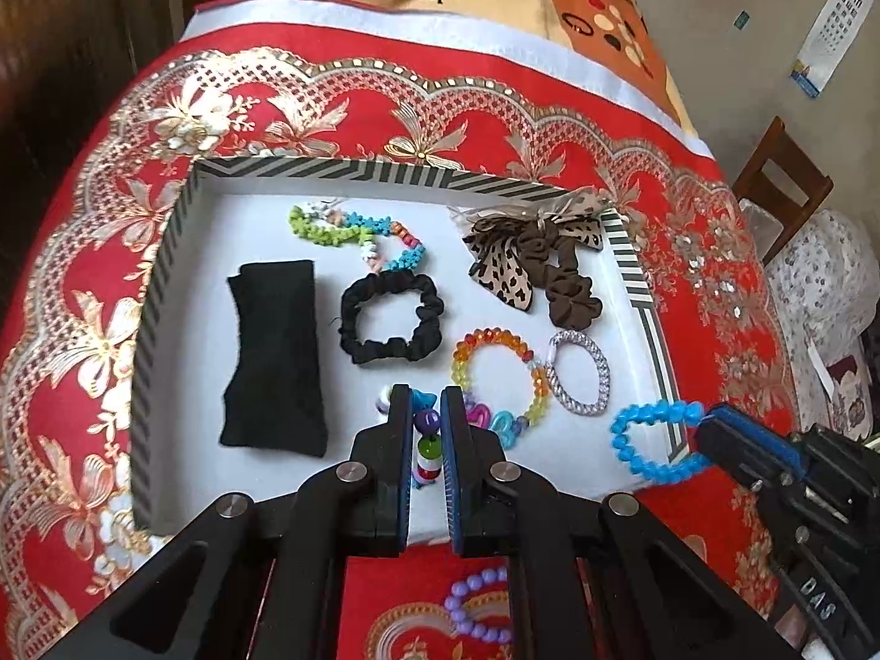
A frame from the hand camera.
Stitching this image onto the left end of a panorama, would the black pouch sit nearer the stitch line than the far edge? No
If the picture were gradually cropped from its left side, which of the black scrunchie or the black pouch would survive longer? The black scrunchie
